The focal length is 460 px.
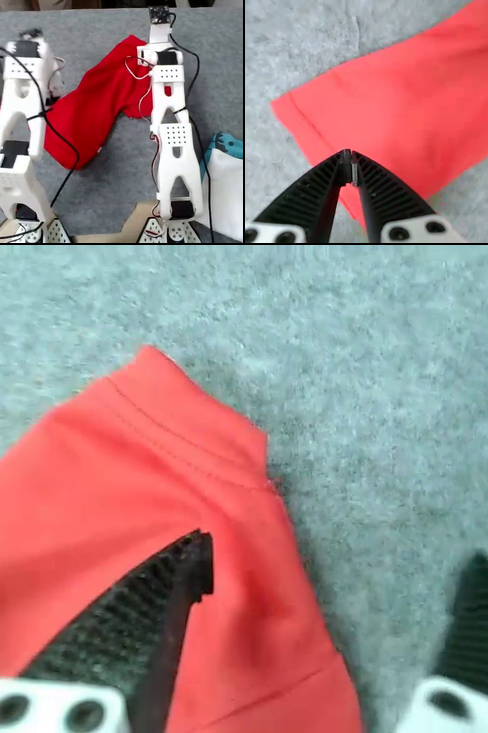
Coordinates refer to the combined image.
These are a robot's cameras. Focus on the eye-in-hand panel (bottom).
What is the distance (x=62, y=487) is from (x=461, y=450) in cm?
14.6

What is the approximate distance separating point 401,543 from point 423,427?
4.5 cm

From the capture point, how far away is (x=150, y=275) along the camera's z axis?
0.20 meters

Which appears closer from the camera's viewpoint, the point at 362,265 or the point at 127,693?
the point at 127,693

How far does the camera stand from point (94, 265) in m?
0.20

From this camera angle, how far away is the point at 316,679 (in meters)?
0.15

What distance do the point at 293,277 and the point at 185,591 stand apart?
0.464ft

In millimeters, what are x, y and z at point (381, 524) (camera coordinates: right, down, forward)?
(50, 13, 169)

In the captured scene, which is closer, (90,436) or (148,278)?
(90,436)

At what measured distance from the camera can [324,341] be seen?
7.29 inches

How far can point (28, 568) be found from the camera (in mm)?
160

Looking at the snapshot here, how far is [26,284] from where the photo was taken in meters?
0.20

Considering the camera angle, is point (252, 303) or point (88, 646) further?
point (252, 303)

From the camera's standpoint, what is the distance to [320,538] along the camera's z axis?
6.66 inches

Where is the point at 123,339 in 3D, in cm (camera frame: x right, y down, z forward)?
(-5.0, -6.2, 19.1)

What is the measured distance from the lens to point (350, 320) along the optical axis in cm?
18.6

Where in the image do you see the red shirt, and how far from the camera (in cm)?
(107, 489), 16.3 cm

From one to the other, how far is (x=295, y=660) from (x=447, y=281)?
15.8 cm
